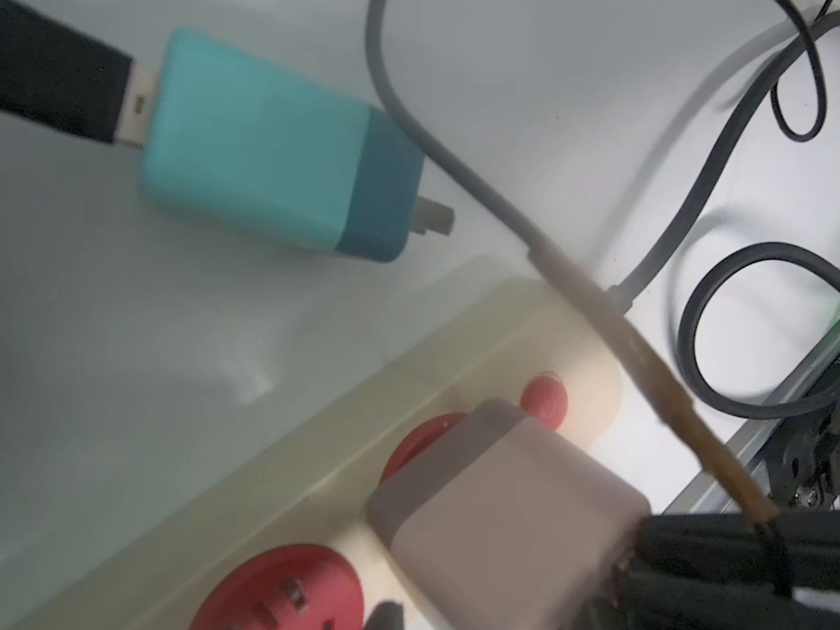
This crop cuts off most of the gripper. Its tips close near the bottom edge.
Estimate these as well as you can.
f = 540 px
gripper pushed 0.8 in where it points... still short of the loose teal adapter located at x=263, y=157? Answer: Yep.
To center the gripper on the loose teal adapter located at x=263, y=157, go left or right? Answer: Left.
